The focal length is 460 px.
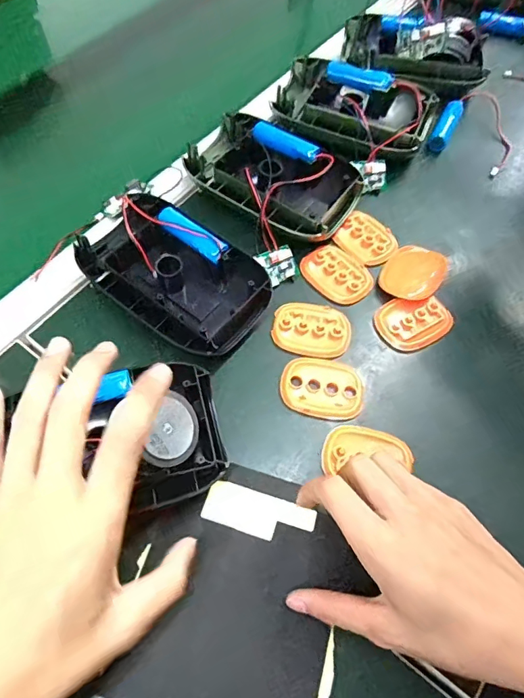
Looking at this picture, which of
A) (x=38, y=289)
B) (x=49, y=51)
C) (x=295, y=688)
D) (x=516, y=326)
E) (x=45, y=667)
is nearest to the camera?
(x=45, y=667)

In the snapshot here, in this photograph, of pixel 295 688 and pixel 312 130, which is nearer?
pixel 295 688

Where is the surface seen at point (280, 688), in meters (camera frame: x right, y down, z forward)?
(0.010, 0.200, 0.265)

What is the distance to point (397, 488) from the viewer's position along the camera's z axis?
0.276m

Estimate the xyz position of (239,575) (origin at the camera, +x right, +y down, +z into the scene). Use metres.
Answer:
(-0.015, 0.146, 0.291)

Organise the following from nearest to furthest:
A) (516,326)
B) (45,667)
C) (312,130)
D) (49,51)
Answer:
(45,667)
(312,130)
(516,326)
(49,51)

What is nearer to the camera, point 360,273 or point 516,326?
point 360,273

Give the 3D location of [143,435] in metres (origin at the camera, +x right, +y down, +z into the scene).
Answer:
(-0.056, 0.041, 0.212)

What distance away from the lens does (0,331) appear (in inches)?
14.32

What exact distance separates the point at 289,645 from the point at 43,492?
0.180 m

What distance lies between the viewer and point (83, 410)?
0.215 m

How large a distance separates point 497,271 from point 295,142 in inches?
15.10

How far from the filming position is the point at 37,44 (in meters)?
0.776

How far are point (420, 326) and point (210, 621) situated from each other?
0.902 ft

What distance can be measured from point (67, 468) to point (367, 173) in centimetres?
39.9

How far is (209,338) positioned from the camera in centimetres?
33.7

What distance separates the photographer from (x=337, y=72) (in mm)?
500

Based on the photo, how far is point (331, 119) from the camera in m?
0.478

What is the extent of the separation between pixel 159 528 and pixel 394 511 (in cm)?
15.0

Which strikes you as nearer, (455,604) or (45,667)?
(45,667)

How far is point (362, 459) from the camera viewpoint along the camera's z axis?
11.68 inches

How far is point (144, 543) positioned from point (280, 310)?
0.208m

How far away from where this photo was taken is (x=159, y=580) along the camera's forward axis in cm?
22.9
